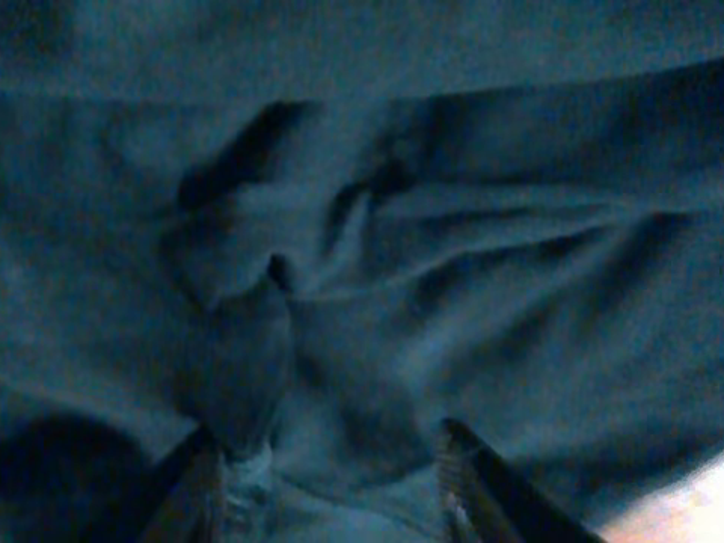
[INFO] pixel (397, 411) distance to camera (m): 0.100
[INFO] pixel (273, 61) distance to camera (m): 0.077
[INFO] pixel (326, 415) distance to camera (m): 0.099
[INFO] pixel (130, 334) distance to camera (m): 0.091
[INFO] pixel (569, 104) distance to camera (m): 0.088
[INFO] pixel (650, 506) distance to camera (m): 0.114
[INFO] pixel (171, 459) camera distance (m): 0.074
